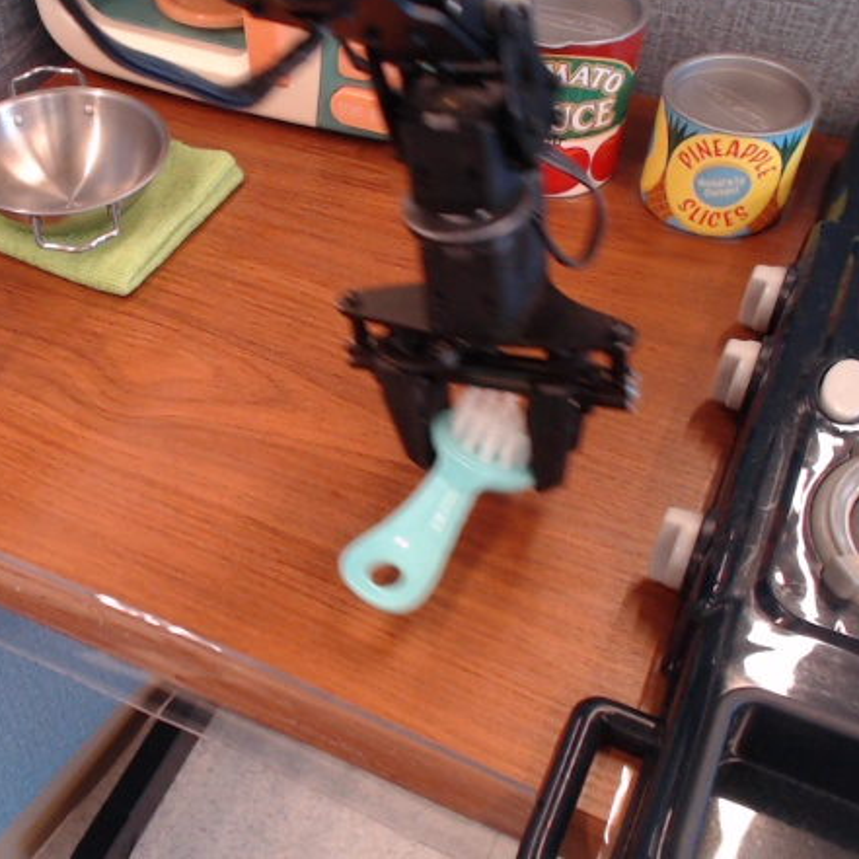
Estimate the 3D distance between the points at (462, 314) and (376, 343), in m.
0.048
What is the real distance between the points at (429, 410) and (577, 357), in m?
0.062
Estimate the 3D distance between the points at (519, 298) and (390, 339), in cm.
5.1
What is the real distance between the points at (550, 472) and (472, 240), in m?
0.099
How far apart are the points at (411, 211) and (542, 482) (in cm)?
11.1
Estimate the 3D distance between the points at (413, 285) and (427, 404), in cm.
4.3
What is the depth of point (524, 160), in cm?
34.6
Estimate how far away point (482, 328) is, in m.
0.383
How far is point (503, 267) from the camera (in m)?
0.365
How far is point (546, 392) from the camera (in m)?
0.386
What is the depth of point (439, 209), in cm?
36.0
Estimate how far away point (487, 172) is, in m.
0.344
